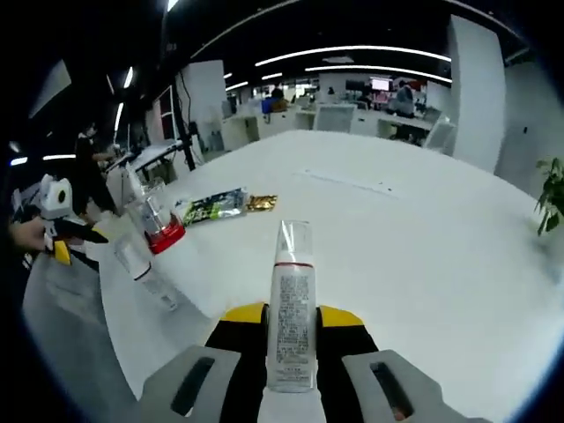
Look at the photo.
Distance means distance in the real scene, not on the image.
distance pixel (234, 251) to pixel (445, 245):
14.2 in
estimated depth of pixel (138, 261):
5.7 in
pixel (256, 195) depth:
16.9 in
pixel (445, 245) camera depth:
9.5 in
range pixel (252, 91) to pixel (256, 195):
232.5 in
pixel (252, 91)/pixel (362, 152) closer to camera:
pixel (362, 152)
3D dist pixel (362, 152) to pixel (138, 261):
27.9 in
